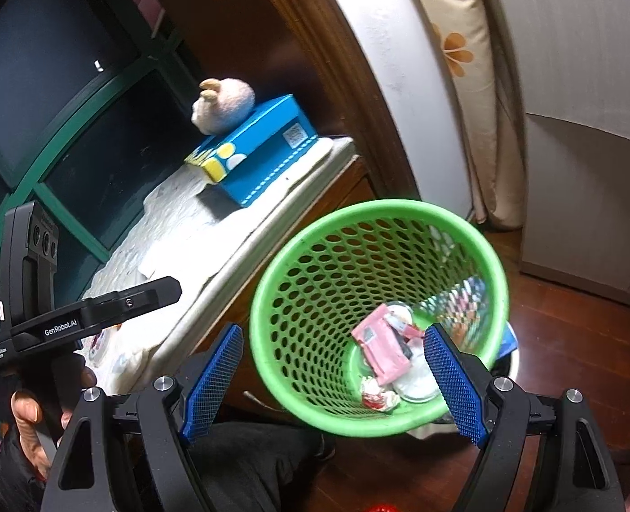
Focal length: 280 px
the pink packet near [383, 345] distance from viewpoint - 403 millimetres.
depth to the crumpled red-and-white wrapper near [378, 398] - 375 millimetres.
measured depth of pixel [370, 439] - 604 millimetres.
